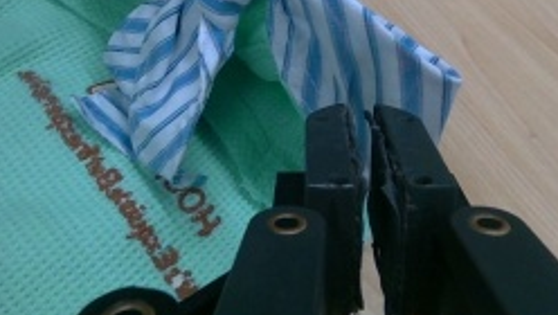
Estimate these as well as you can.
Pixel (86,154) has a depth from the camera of 6.3 inches.
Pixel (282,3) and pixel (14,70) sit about 4.1 inches from each other.
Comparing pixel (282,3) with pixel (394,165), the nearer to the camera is pixel (394,165).
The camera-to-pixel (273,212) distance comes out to 2.9 inches.
